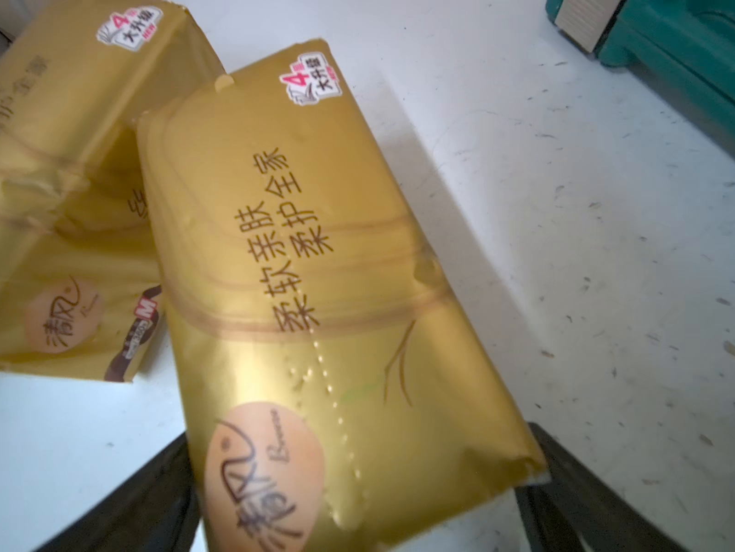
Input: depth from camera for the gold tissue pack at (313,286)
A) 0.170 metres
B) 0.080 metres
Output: B) 0.080 metres
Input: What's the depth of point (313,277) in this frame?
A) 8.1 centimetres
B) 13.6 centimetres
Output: A) 8.1 centimetres
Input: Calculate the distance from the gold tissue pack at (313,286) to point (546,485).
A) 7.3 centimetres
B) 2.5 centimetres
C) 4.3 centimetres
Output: A) 7.3 centimetres
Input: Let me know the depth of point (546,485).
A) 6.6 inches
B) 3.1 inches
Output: B) 3.1 inches
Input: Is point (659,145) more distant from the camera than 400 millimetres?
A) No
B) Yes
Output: A) No
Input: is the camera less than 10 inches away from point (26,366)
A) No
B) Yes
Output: B) Yes
